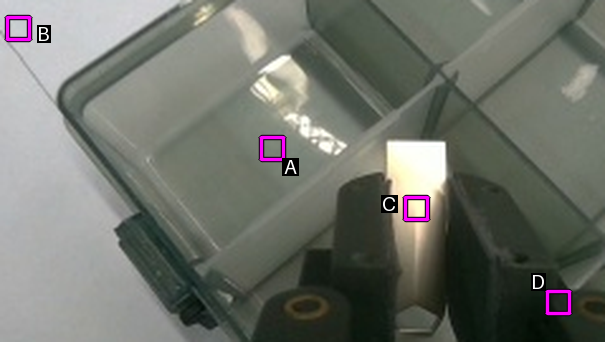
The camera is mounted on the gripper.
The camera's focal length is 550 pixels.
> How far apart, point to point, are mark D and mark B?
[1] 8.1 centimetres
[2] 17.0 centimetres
2
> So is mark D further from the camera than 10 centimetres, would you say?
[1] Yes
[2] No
2
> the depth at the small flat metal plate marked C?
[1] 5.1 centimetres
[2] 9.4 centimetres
2
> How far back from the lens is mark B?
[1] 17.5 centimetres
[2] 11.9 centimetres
1
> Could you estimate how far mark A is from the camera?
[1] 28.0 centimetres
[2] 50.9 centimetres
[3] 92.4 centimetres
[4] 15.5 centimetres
4
